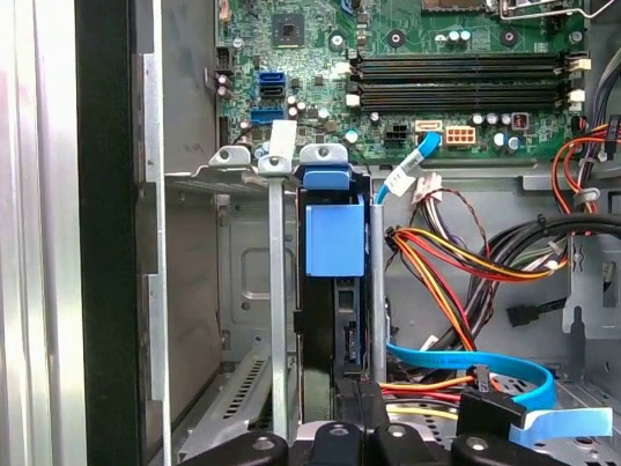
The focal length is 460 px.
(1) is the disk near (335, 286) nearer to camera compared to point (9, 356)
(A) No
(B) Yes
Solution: B
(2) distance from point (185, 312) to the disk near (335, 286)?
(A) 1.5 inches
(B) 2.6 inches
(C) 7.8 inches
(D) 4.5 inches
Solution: D
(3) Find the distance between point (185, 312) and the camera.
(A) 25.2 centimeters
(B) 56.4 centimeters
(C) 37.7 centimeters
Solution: A
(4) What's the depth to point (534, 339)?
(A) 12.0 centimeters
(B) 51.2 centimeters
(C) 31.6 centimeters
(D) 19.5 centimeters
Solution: C
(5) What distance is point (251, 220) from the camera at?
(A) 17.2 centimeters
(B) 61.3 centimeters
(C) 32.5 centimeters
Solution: C
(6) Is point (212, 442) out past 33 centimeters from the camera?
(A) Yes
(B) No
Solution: B
